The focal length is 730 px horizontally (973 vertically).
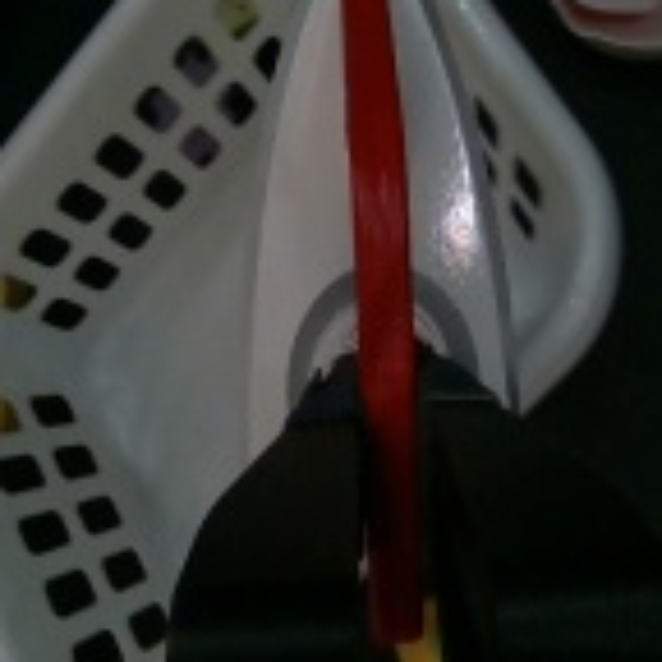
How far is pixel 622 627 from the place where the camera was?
0.233 feet

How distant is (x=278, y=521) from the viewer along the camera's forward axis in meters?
0.085

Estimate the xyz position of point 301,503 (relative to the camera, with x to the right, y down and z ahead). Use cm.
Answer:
(-0.4, 1.6, 8.9)

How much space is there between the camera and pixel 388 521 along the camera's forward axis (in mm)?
115

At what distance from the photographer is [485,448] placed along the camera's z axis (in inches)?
3.87

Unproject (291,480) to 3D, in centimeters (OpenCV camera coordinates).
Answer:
(-0.5, 1.4, 9.3)

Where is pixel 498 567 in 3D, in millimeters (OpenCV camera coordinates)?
(17, 18, 75)

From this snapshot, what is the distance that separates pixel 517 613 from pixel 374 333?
0.047 m

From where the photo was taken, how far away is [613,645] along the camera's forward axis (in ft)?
0.233

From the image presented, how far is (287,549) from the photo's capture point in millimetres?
80

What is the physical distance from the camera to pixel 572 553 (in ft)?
0.248

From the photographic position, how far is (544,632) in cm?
7.1

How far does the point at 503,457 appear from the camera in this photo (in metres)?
0.095
